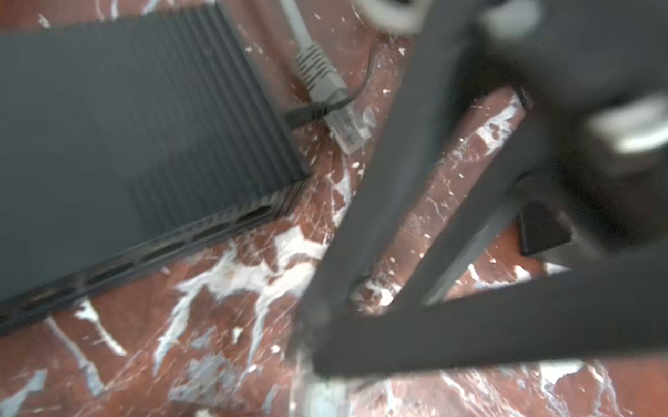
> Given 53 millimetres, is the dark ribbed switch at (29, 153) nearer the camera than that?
no
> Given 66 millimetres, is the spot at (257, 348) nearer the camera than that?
no
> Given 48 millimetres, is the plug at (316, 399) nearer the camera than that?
no
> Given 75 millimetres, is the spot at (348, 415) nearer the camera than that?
no
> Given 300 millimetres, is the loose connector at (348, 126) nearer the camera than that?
yes
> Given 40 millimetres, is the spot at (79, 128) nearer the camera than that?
no
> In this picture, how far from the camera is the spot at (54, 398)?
~86 millimetres
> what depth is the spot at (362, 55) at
~183 millimetres
